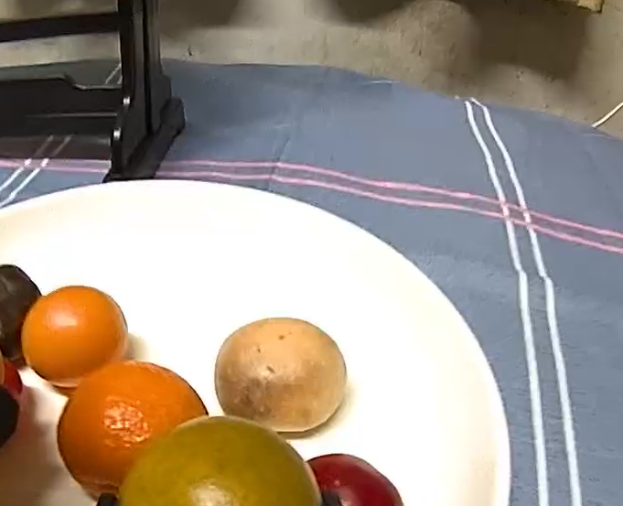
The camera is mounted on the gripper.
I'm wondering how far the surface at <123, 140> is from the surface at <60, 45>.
807 mm

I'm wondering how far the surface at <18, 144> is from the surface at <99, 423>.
311 mm

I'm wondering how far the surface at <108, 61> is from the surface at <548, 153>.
404 mm

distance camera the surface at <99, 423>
139 mm

